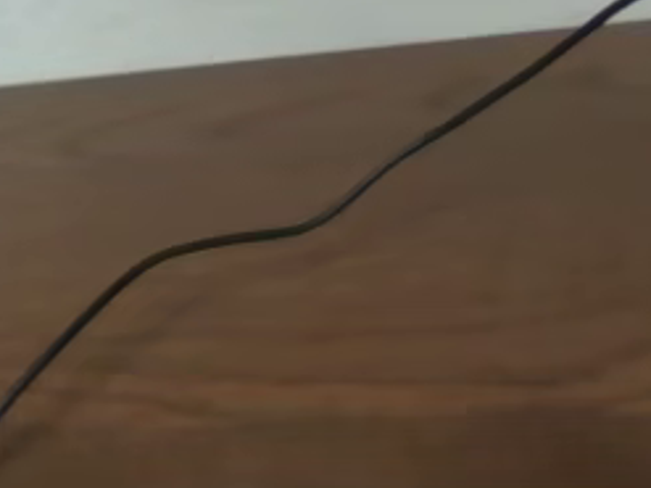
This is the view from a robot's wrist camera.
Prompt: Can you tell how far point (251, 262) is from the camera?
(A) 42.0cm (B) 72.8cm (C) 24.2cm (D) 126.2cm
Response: (A) 42.0cm

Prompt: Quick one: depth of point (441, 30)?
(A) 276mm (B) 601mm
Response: (B) 601mm

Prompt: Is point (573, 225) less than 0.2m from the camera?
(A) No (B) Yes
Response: (A) No

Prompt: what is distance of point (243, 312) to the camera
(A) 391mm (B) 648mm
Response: (A) 391mm

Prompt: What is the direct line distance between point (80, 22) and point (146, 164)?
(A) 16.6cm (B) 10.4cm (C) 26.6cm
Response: (A) 16.6cm

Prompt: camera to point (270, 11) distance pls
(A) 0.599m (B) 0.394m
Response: (A) 0.599m

